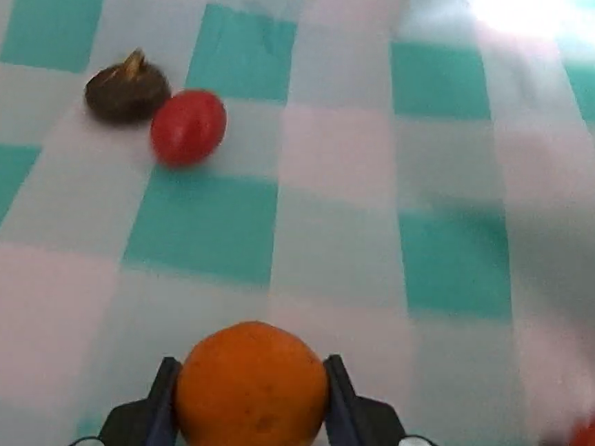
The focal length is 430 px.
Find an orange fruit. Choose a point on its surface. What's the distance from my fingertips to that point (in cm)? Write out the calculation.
Where the fingertips would meet: at (253, 377), depth ≈ 13.1 cm
Orange fruit: at (249, 388), depth ≈ 9.6 cm
Ahead = object depth - fingertip depth = 9.6 - 13.1 = -3.5 cm
Right of the fingertips ≈ -0.1 cm
Down from the fingertips ≈ -0.7 cm
Total distance = √(ahead² + right² + down²) = √((-3.5)² + (-0.1)² + (-0.7)²) = 3.6 cm
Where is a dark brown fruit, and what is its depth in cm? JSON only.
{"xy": [131, 89], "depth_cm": 17.4}
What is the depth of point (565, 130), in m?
0.167
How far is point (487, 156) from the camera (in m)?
0.180
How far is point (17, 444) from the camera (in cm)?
10.8
